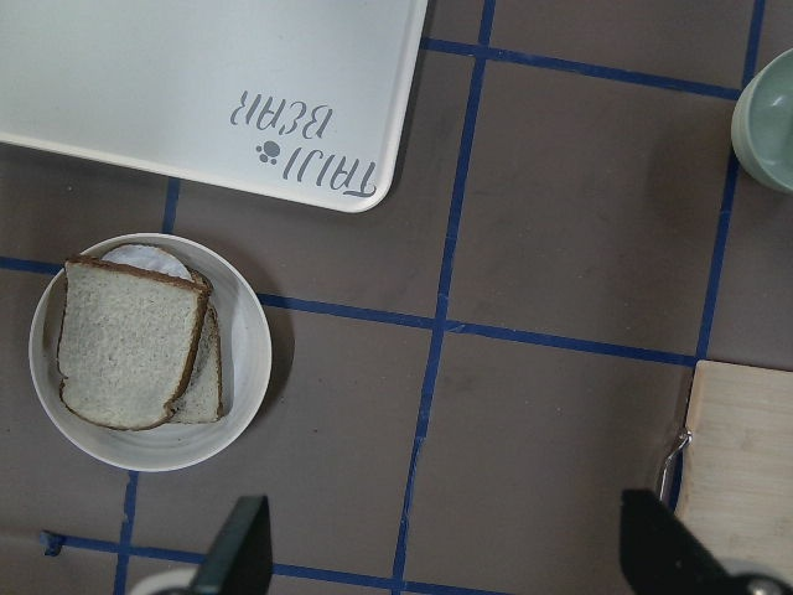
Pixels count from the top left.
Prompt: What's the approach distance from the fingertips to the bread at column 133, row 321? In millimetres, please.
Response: 299 mm ahead.

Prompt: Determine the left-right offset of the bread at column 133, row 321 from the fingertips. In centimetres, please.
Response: Looks like 22.4 cm left.

